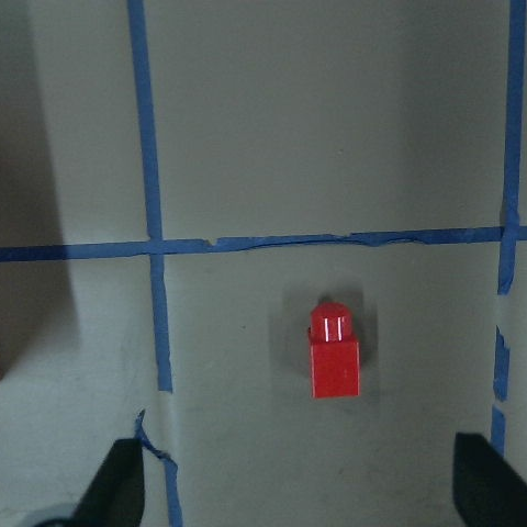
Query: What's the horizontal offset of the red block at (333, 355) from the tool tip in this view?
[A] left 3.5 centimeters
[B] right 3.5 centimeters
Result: B
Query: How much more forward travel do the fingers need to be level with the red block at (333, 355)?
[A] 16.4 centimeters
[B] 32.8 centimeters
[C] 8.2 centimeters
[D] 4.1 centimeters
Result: A
